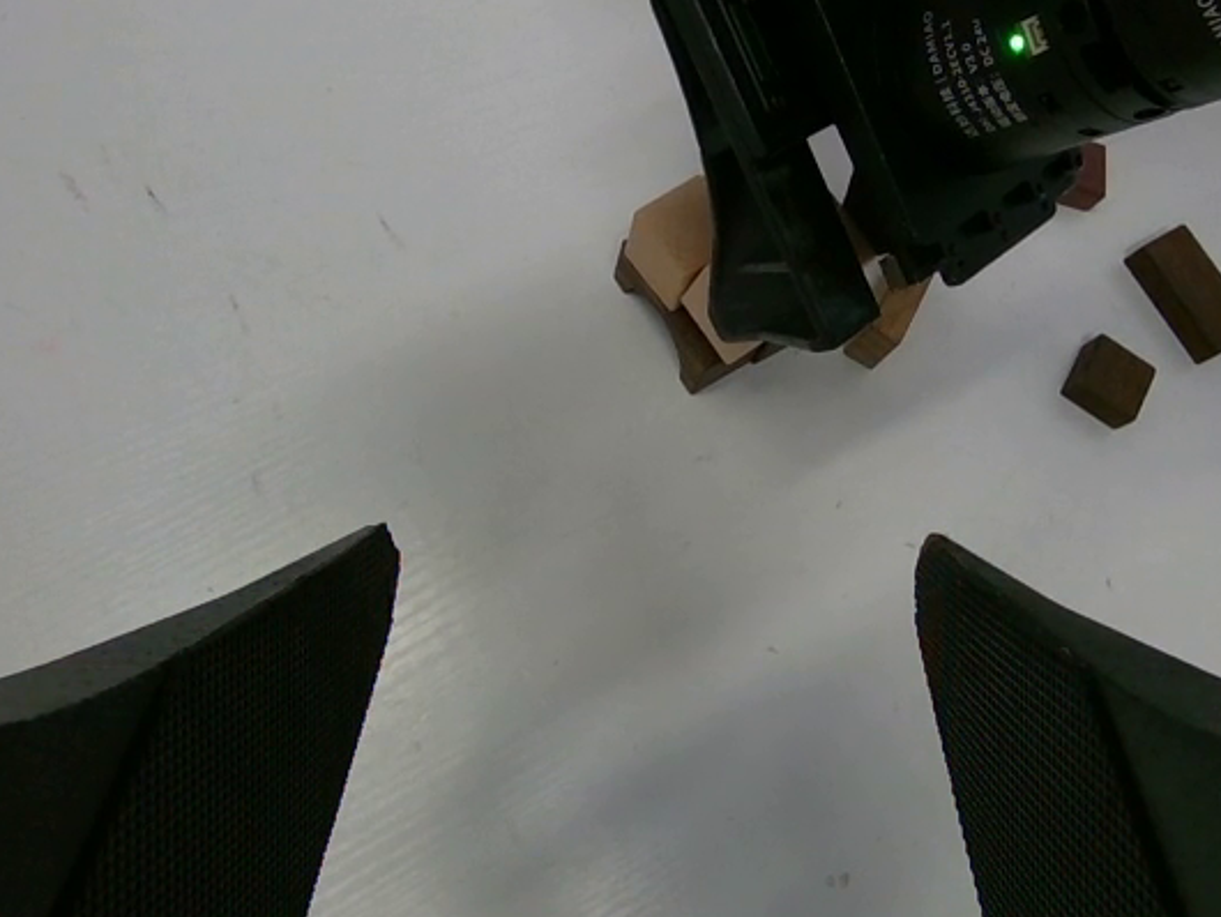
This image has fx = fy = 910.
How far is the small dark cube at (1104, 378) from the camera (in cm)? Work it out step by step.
Physical span ~ 3.3 cm
Opposite edges: (1077, 360), (1142, 404)
Span in pixels = sqrt((1142 - 1077)**2 + (404 - 360)**2) = 78 px
Distance = focal length * physical span / span in pixels = 910 * 3.3 / 78 = 38.5 cm
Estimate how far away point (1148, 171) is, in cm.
44.1
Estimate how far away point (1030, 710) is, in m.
0.097
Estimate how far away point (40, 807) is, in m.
0.069
